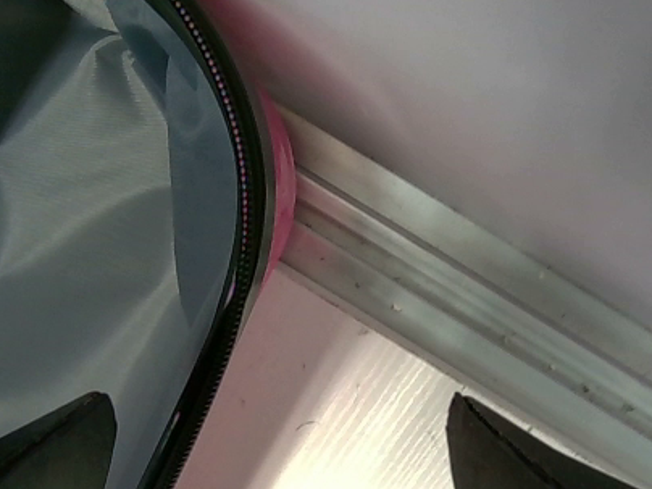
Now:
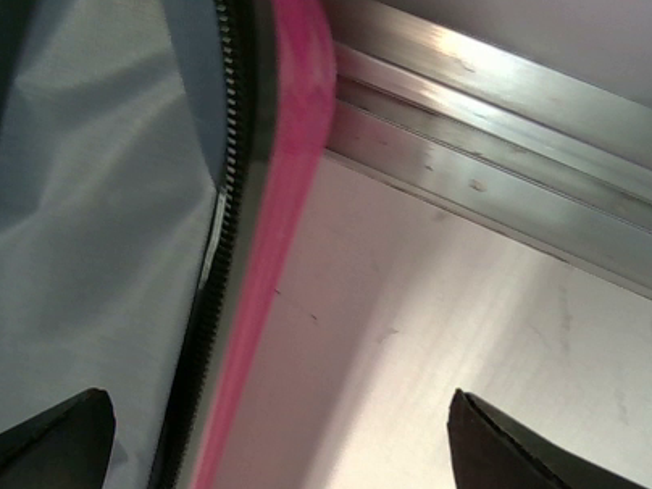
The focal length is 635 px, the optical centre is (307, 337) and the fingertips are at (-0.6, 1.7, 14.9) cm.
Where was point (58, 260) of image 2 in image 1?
[5, 321]
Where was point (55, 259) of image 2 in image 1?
[2, 319]
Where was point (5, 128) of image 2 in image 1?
out of view
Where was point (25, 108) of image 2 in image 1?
out of view
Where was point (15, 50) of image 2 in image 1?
out of view
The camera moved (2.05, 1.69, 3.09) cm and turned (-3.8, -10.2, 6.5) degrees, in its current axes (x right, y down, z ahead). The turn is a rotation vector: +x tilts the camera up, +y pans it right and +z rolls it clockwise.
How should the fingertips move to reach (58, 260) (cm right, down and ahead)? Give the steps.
Same point in image 1: (5, 321)
Lens distortion: small
With the camera's turn undone = (5, 321) rotated by (3.8, 10.2, -6.5) degrees = (131, 307)
Disparity in x = 131 - 58 = 73 px
Pixels from centre = 131 - 307 = -176 px
Depth = (focal length * move right - pixels from centre * move ahead) / disparity = (635 * 2.05 - (-176) * 3.09) / 73 = (1301.75 - (-543.84)) / 73 = 1845.59 / 73 = 25.3 cm
Right of the camera = (x - centre x) * depth / focal length = (58 - 307) * 25.3 / 635 = -9.9 cm
Down from the camera = (y - centre y) * depth / focal length = (260 - 337) * 25.3 / 635 = -3.1 cm
Offset = (right, down, depth) - fingertips = (-9.9, -3.1, 25.3) - (-0.6, 1.7, 14.9) = (-9.3, -4.8, 10.4) cm
Would the fingertips close on that exact spot? no
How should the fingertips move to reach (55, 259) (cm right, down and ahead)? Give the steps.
Same point in image 1: (2, 319)
Lens distortion: small
With the camera's turn undone = (2, 319) rotated by (3.8, 10.2, -6.5) degrees = (128, 306)
Disparity in x = 128 - 55 = 73 px
Pixels from centre = 128 - 307 = -179 px
Depth = (focal length * move right - pixels from centre * move ahead) / disparity = (635 * 2.05 - (-179) * 3.09) / 73 = (1301.75 - (-553.11)) / 73 = 1854.86 / 73 = 25.4 cm
Right of the camera = (x - centre x) * depth / focal length = (55 - 307) * 25.4 / 635 = -10.1 cm
Down from the camera = (y - centre y) * depth / focal length = (259 - 337) * 25.4 / 635 = -3.1 cm
Offset = (right, down, depth) - fingertips = (-10.1, -3.1, 25.4) - (-0.6, 1.7, 14.9) = (-9.5, -4.8, 10.5) cm
Would the fingertips close on that exact spot? no
